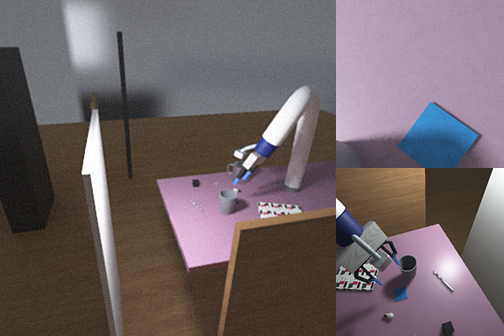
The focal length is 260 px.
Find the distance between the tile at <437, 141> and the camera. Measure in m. around 0.217 metres
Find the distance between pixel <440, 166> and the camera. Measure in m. around 0.212 metres
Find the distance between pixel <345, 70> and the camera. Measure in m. around 0.243 metres
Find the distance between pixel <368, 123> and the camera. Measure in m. around 0.229 metres
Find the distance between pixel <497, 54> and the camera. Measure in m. around 0.235 metres
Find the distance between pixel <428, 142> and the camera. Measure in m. around 0.217 metres
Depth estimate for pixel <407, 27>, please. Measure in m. around 0.248 metres
